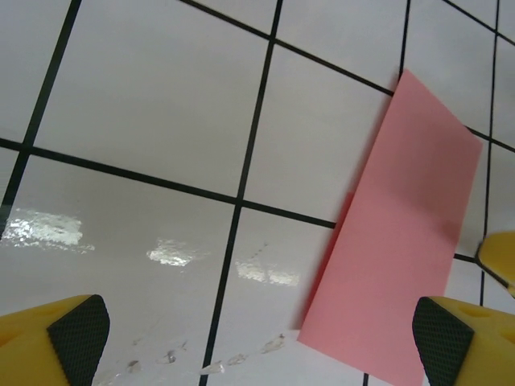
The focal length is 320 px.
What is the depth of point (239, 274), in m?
0.166
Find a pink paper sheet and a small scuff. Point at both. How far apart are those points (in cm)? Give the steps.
Pink paper sheet: at (392, 255), depth ≈ 20.6 cm
Small scuff: at (274, 345), depth ≈ 16.9 cm
Difference in the image plane ≈ 8.9 cm
Depth difference = 20.6 − 16.9 = 3.7 cm
Distance = √(difference in the image plane² + depth difference²) = √(8.9² + 3.7²) = 9.6 cm
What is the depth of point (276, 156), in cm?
18.1
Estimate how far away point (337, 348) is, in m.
0.183
